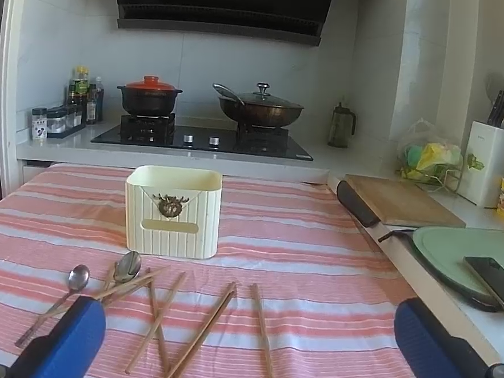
**Which way should the green board at pixel (454, 249) slide to reach the nearer side edge of the photo, right or left?
1) right 2) left**
1

**When the green board at pixel (454, 249) is dragged toward the photo's centre, which side of it trails, left or right?
1) left 2) right**
2

